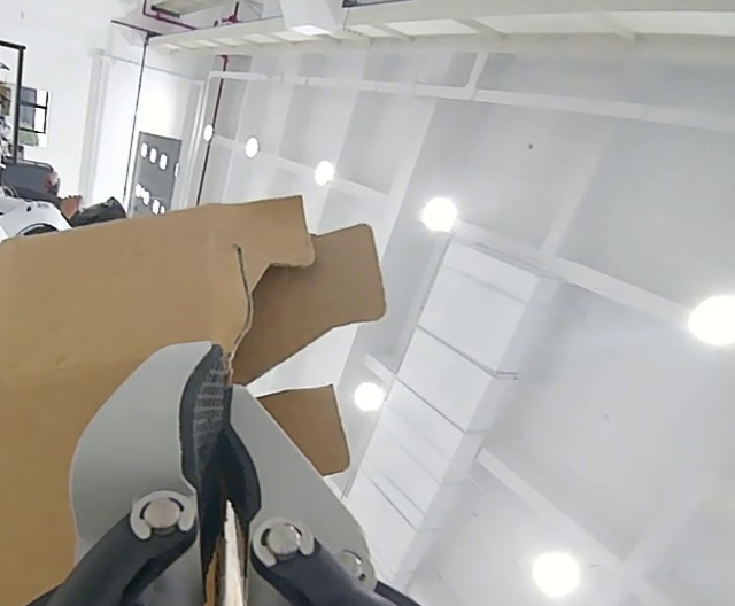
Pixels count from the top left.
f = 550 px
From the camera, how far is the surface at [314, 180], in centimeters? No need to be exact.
approximately 704 centimeters

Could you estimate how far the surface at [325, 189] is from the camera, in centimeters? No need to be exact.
approximately 693 centimeters

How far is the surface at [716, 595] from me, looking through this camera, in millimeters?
approximately 4251 millimeters

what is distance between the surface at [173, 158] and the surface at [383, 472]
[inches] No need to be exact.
approximately 209 inches

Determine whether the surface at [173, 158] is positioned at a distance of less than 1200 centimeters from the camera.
yes

